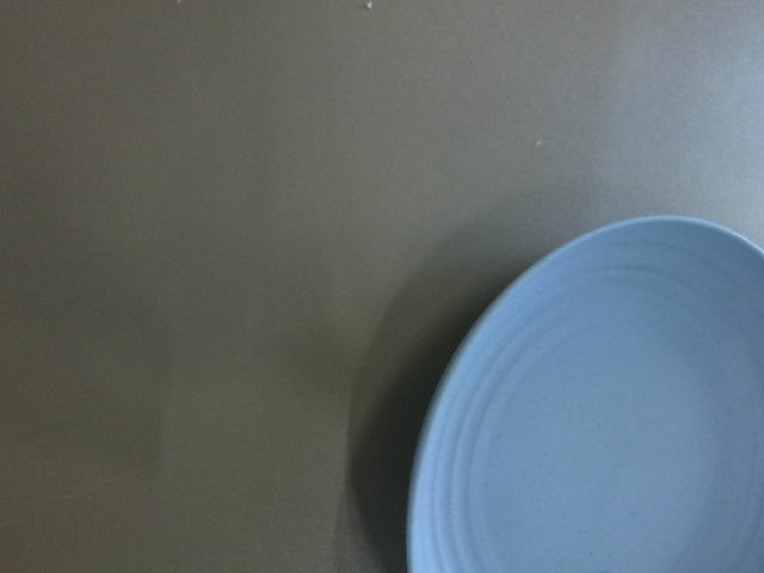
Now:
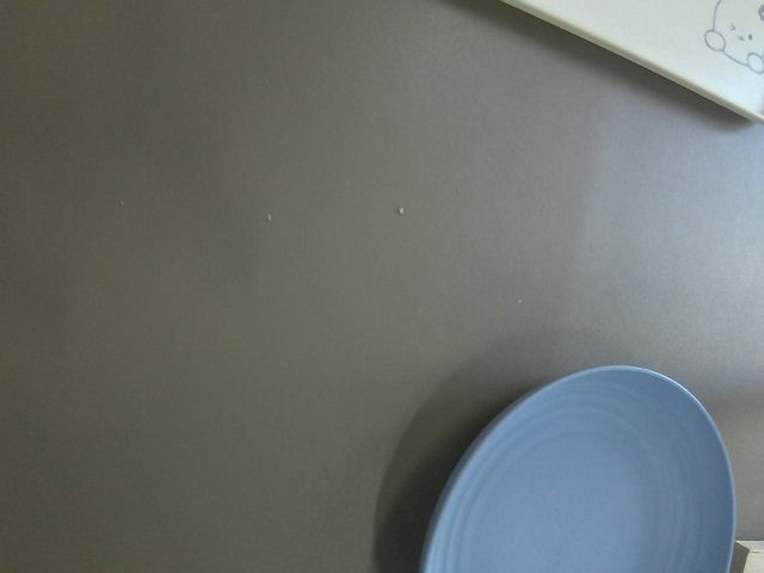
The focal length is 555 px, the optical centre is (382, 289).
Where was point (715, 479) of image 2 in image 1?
out of view
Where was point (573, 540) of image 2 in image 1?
[624, 469]
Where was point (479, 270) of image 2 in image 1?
[481, 96]
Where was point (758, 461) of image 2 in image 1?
out of view
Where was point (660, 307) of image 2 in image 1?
[726, 166]
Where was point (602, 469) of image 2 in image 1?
[658, 376]
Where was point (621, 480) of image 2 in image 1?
[684, 392]
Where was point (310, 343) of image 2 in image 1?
[246, 179]
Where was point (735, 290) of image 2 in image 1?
out of view
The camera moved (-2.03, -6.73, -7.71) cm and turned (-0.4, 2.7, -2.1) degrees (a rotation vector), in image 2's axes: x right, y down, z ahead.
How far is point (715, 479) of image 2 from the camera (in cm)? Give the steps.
In image 1: out of view, so can't triangulate
Estimated depth ≈ 34.8 cm
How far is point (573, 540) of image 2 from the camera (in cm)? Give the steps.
In image 1: (624, 469)
Lens distortion: small
Without the rotation = (624, 469) rotated by (0.4, -2.7, 2.1) degrees = (586, 469)
Parallax in y = 469 − 540 = -71 px
Pixels from centre = 469 − 289 = 180 px
Depth = (focal length × move down − pixels from centre × move ahead) / parallax = (555 × (-6.73) − 180 × (-7.71)) / (-71) = (-3735.15 − (-1387.8)) / (-71) = -2347.35 / (-71) = 33.1 cm
